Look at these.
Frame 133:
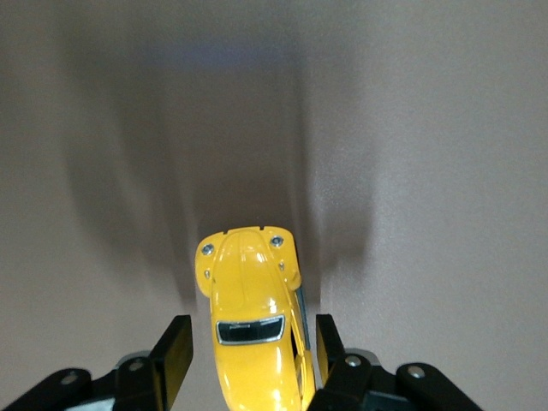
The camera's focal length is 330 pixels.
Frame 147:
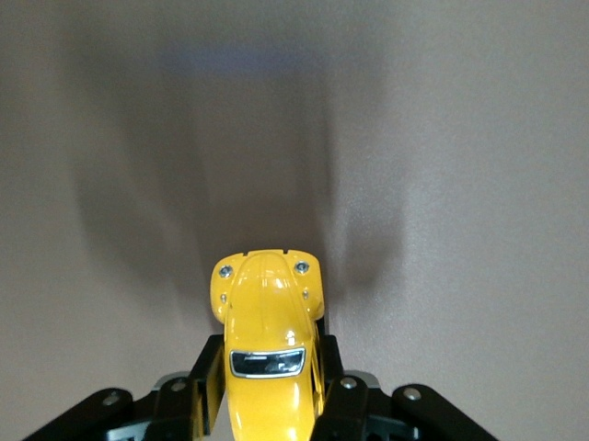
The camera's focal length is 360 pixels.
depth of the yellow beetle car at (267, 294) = 128 mm.
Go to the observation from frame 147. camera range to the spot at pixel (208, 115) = 145 mm.
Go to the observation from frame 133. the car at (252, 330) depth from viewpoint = 125 mm.
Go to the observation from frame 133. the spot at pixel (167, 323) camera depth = 177 mm.
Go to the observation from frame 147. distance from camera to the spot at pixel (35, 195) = 157 mm.
